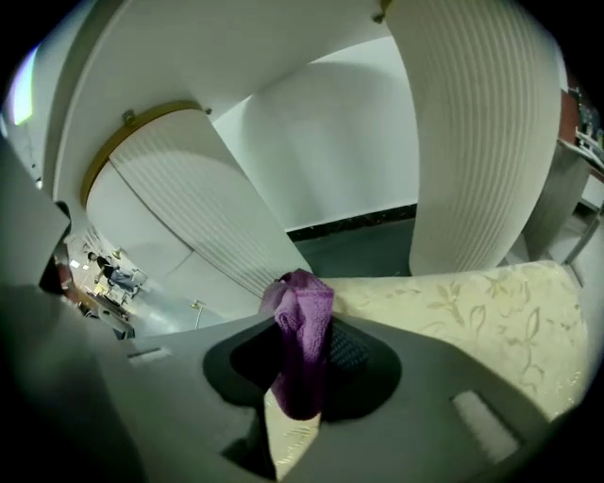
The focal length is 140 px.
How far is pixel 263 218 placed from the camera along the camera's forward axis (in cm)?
37.1

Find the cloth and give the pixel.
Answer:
(304, 330)

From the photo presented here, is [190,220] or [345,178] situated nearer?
[190,220]

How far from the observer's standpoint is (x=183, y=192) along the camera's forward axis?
19.5 centimetres

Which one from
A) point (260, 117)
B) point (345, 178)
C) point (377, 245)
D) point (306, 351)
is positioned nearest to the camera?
point (306, 351)

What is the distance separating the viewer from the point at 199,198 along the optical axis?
219 mm

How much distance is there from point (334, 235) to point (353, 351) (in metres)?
0.723

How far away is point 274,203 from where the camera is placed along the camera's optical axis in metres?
0.703

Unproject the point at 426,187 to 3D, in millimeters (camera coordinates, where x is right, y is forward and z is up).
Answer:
(271, 241, 118)

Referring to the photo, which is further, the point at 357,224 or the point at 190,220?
the point at 357,224

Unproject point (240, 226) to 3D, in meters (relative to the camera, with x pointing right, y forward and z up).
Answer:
(-0.138, 0.302, 0.032)

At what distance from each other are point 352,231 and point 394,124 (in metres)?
0.514

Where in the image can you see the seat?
(472,303)

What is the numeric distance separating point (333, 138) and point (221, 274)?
554 millimetres

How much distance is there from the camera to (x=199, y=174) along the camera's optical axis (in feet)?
0.694

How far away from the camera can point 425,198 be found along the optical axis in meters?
0.262

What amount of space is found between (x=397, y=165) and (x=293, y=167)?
420 mm

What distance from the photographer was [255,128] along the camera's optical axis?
0.448 m

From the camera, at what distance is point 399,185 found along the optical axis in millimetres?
515
